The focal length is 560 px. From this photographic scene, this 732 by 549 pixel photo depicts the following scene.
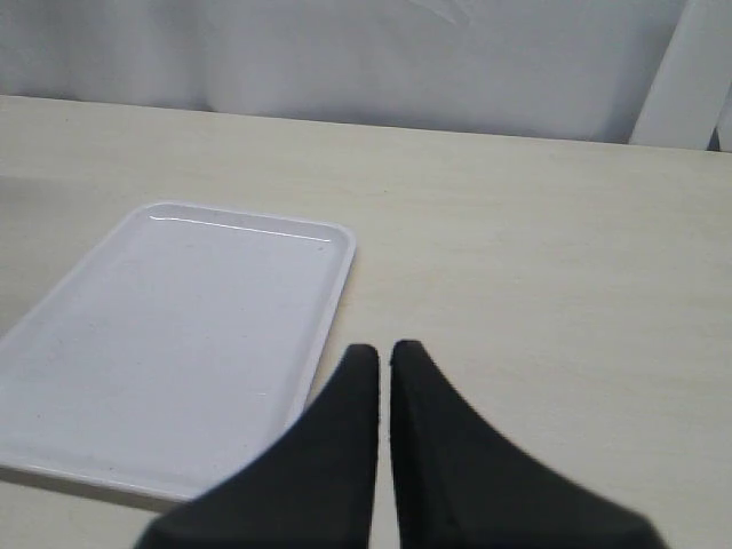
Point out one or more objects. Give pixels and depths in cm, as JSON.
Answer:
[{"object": "tray", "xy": [159, 342], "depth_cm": 38.2}]

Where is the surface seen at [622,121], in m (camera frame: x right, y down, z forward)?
(0.292, -0.148, 0.642)

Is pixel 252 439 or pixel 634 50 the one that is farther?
pixel 634 50

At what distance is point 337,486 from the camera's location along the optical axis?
0.064 metres

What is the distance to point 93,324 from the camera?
394 mm

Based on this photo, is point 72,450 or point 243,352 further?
point 243,352

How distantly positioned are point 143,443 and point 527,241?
334 millimetres

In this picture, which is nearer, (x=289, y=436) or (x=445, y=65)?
(x=289, y=436)

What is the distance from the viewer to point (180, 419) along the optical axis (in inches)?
13.17

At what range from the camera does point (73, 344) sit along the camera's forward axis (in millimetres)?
378

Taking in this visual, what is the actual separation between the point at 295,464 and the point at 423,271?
0.382 meters

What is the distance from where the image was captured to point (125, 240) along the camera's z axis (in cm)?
46.7

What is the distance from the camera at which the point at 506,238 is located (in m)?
0.489

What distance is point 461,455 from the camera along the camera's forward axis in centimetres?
7.2

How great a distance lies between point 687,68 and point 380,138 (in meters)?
0.323

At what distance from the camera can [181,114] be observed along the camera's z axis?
2.226 feet

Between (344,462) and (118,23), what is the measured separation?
0.700 meters

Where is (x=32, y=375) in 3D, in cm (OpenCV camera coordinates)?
(-20.7, 7.7, 35.6)
